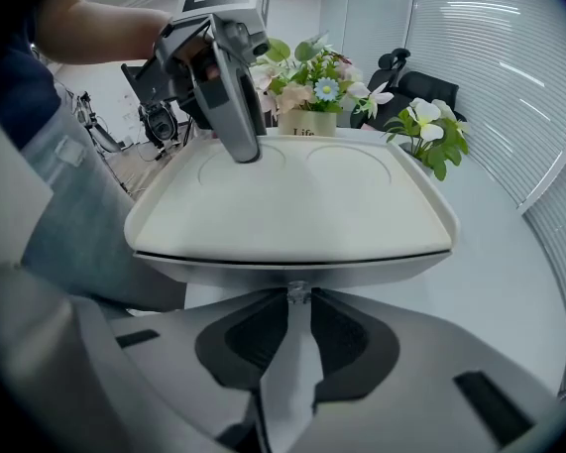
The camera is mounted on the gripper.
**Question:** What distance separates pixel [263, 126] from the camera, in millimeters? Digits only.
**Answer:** 163

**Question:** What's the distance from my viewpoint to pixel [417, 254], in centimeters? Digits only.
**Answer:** 7.6

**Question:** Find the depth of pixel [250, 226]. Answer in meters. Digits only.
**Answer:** 0.091

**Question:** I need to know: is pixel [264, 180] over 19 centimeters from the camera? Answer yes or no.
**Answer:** No

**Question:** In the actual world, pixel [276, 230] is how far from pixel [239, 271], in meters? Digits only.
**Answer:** 0.042

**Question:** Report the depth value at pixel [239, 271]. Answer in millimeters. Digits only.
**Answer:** 103

